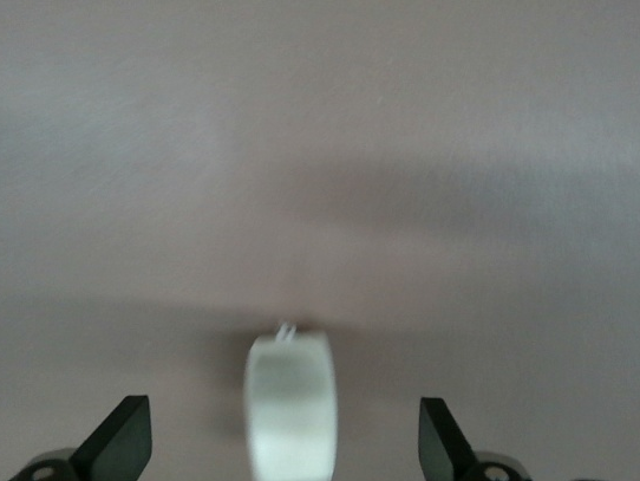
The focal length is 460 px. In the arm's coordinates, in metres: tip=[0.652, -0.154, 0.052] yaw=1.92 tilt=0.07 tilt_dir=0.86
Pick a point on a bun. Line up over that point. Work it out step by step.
Bun: at (292, 411)
Spot straight below the gripper: (286, 395)
Gap right in the image: about 0.003 m
Gap up in the image: about -0.006 m
Image right, in the arm's axes = (cos(yaw), sin(yaw)) = (cos(1.92), sin(1.92)) = (-0.342, 0.940)
Image up, in the arm's axes = (-sin(yaw), cos(yaw)) = (-0.940, -0.342)
Move = gap right * image right + gap up * image up = 0.003 * (-0.342, 0.940) + (-0.006) * (-0.940, -0.342) = (0.005, 0.005) m
Goal = tip + move = (0.652, -0.154) + (0.005, 0.005) = (0.657, -0.149) m
Distance to move = sqrt(0.005^2 + 0.005^2) = 0.007 m
Lined up before the move (within 0.02 m)? 0.007 < 0.02, so yes
